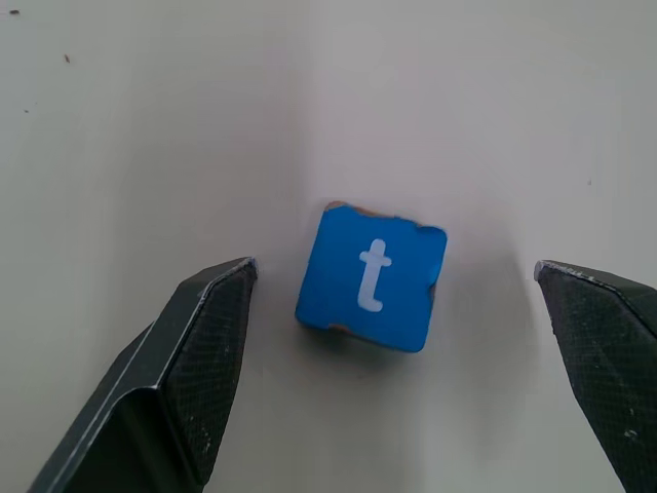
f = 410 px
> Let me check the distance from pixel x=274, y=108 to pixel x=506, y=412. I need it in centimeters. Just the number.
10.2
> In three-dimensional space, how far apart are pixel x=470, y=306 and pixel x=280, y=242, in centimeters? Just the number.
5.2
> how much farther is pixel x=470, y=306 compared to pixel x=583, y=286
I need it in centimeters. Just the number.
2.5
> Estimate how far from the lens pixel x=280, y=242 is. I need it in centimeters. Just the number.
10.7
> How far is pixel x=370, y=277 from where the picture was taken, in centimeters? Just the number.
9.5
